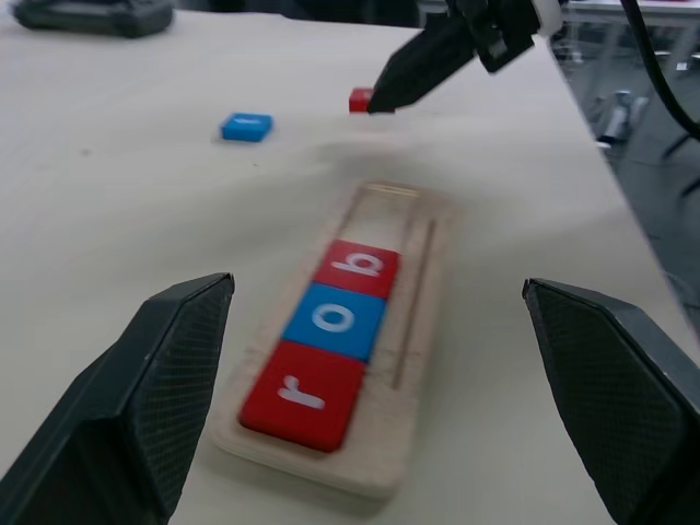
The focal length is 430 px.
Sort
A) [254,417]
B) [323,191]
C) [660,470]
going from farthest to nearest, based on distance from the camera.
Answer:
[323,191], [254,417], [660,470]

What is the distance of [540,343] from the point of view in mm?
98

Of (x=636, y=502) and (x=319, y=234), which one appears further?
(x=319, y=234)

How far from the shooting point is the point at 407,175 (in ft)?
0.848

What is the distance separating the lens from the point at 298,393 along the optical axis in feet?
0.422

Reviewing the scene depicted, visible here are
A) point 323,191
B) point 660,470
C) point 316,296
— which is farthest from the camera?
point 323,191

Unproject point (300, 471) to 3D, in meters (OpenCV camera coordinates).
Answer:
(-0.014, 0.058, 0.118)

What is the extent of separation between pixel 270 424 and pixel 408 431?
40 millimetres

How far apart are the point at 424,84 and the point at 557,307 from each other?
21.1 cm

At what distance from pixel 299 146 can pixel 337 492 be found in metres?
0.231

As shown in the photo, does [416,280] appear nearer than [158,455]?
No

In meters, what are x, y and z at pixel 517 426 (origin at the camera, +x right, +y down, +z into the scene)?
(0.052, 0.050, 0.132)

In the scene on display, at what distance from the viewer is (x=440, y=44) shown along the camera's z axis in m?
0.242

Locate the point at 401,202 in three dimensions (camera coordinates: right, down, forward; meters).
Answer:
(0.028, -0.033, 0.230)

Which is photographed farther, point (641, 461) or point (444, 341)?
point (444, 341)

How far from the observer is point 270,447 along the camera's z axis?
120 millimetres

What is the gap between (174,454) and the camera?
69mm

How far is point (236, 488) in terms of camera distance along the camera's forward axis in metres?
0.117

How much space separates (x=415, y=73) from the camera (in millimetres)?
257

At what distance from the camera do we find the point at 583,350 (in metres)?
0.079

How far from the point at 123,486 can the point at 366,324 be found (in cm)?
10.1

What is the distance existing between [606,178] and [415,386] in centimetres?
21.4

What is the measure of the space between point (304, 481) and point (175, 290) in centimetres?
7.0
